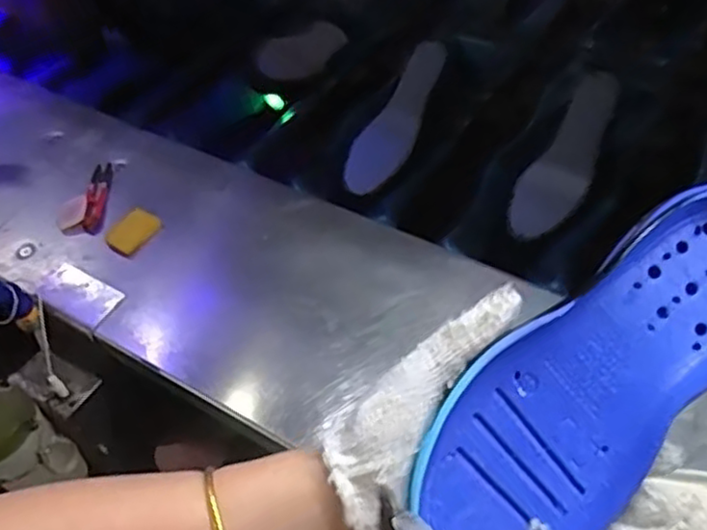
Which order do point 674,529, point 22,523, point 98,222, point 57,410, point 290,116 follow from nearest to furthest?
point 22,523, point 674,529, point 57,410, point 98,222, point 290,116

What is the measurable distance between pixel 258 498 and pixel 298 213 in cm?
41.0

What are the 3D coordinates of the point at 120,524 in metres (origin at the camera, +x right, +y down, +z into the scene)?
(-0.105, 0.117, 0.313)

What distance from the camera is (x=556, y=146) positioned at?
2.449 feet

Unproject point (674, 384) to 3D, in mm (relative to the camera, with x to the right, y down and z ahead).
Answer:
(148, 55, 318)

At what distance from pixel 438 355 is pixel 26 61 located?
37.01 inches

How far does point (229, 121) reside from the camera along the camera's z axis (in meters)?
0.93

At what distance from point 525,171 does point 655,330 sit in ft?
1.45

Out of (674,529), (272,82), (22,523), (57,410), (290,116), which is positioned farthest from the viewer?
(290,116)

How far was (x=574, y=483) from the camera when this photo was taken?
0.32m

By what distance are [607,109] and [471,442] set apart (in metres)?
0.54

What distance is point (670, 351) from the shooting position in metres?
0.33

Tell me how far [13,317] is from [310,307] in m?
0.27

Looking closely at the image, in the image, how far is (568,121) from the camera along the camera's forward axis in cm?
75.0

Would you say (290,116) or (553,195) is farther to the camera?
(290,116)

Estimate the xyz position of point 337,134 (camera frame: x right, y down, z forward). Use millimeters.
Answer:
(-20, -162, 860)

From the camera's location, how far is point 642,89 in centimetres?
88.3

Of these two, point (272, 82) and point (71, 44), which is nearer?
point (272, 82)

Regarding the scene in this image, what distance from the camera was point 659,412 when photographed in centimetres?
31.6

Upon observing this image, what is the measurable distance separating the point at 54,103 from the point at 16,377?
396 mm

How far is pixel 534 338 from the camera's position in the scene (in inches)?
12.83

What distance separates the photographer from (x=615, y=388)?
326 mm

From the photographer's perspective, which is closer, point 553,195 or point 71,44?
point 553,195
